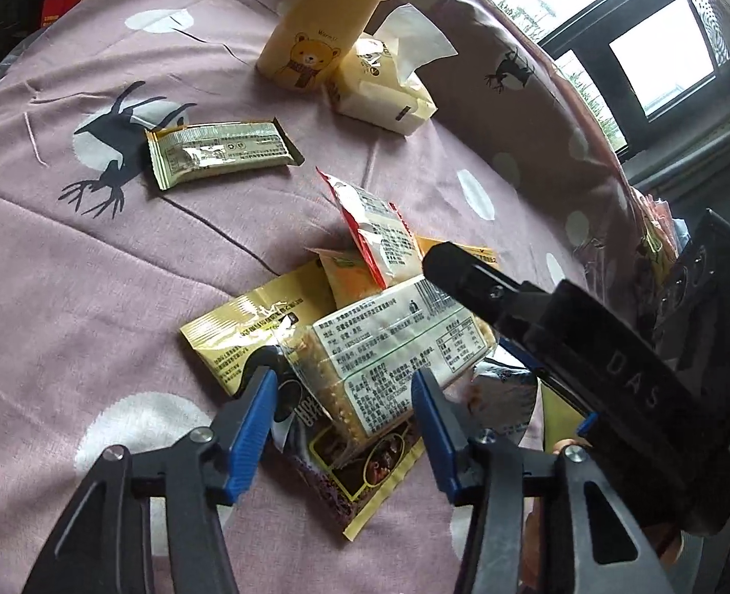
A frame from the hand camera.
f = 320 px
Measured point to point, the spot at (443, 62) and the gold bar wrapper at (220, 150) are 38.6 cm apart.
Between the spot at (251, 317) and the spot at (269, 181), the distance is 8.7 cm.
The estimated distance from the spot at (408, 243) to the spot at (294, 311) is 8.4 cm.
From the lens, the gold bar wrapper at (220, 150) is about 14.8 cm away.
The distance of the spot at (108, 227) from the spot at (327, 527) is about 17.0 cm.
In this image, the depth of the spot at (269, 181) is roughly 17.2 cm.
Between the spot at (327, 527) and the spot at (408, 243), the object deeper in the scene is the spot at (408, 243).
Measured from the camera, the spot at (294, 311) is 14.8 cm away.
